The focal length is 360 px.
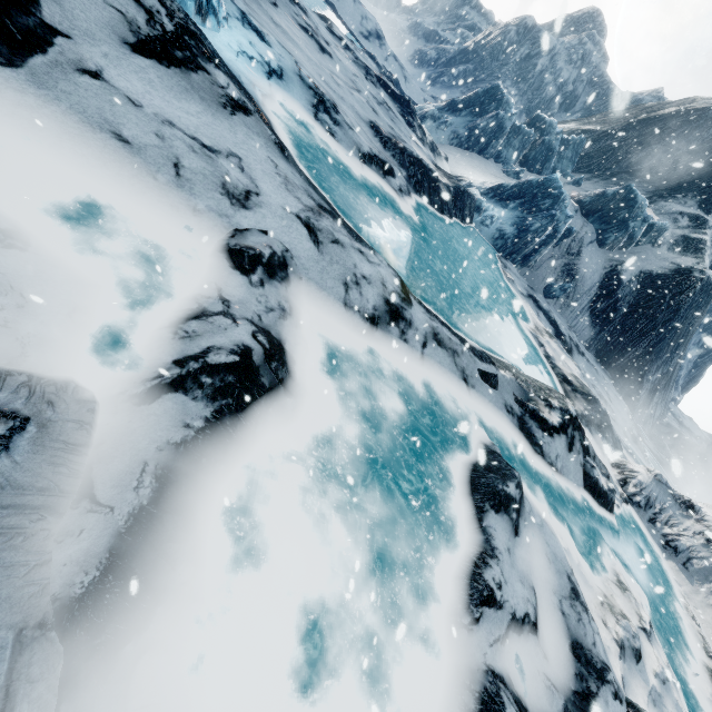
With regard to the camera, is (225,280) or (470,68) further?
(470,68)

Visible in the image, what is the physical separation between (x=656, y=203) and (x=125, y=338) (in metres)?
48.3

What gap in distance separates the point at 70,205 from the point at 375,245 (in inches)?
268

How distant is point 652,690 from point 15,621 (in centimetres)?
915

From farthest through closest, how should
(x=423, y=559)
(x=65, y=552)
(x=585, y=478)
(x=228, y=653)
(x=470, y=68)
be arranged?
(x=470, y=68) > (x=585, y=478) > (x=423, y=559) > (x=228, y=653) > (x=65, y=552)

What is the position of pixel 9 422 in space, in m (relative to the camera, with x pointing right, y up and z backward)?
(-2.09, -0.40, -2.15)

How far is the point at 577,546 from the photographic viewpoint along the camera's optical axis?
26.3ft

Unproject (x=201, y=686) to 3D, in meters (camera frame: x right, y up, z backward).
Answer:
(-1.04, -2.23, -2.40)

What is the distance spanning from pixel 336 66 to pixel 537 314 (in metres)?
17.7

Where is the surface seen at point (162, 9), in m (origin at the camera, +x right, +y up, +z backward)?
(-3.04, 5.46, -5.61)

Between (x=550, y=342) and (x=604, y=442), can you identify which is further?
(x=550, y=342)

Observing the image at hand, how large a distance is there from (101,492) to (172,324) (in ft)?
5.45

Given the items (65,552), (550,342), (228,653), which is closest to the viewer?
(65,552)

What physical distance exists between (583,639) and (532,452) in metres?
3.82

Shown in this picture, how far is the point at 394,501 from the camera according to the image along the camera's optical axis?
4.73m

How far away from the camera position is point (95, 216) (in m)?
3.75

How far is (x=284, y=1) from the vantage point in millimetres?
16125

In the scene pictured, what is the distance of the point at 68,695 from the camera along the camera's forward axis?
1906 millimetres

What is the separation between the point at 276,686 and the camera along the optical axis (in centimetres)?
270

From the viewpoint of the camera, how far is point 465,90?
6612cm

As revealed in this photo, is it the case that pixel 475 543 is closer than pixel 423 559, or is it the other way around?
pixel 423 559

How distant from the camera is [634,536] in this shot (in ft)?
37.6

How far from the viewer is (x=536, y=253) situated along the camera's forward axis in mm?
27406
